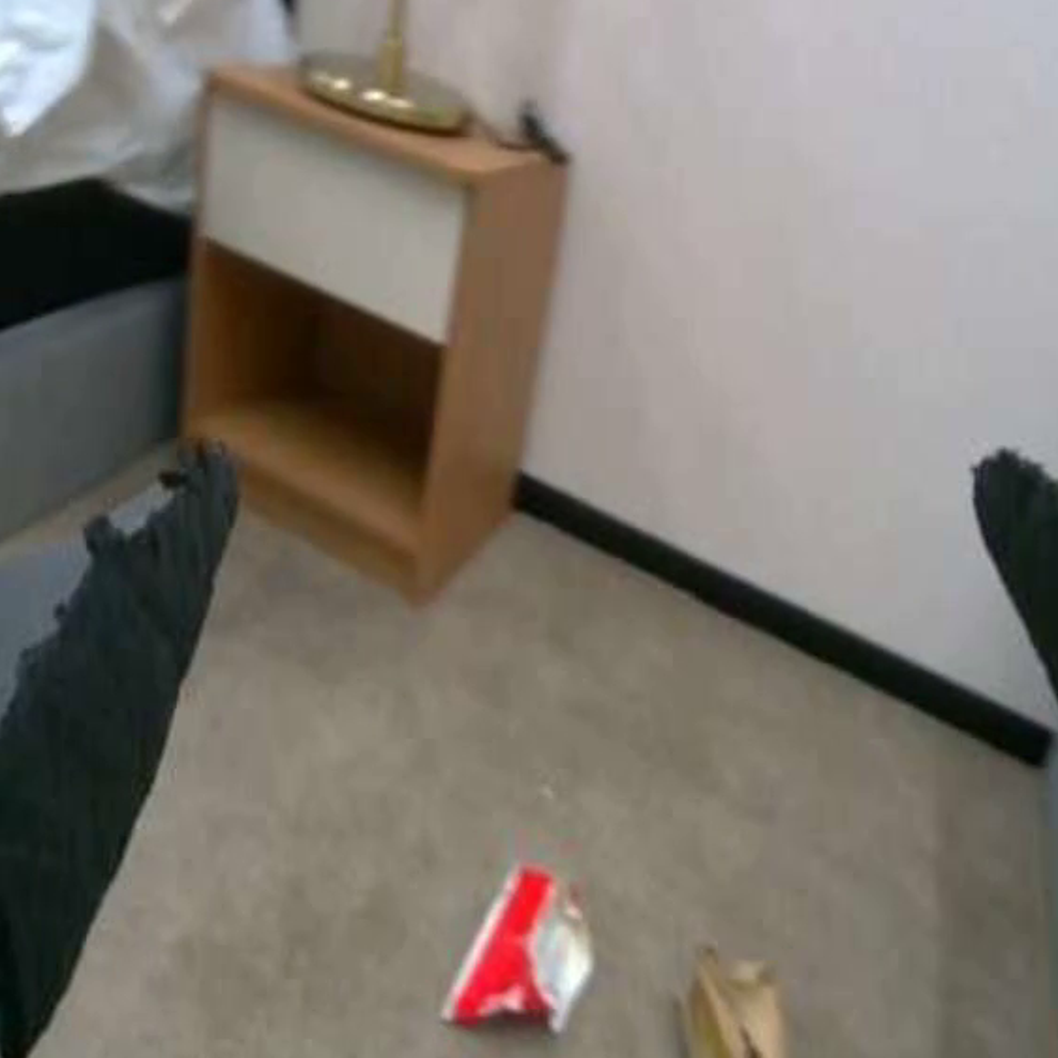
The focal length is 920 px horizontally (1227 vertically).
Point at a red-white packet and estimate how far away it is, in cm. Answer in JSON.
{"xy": [517, 949], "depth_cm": 81.1}
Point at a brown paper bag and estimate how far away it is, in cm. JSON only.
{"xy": [733, 1011], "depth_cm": 77.3}
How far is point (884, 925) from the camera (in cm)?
97.7
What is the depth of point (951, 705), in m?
1.297
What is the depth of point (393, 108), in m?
1.121
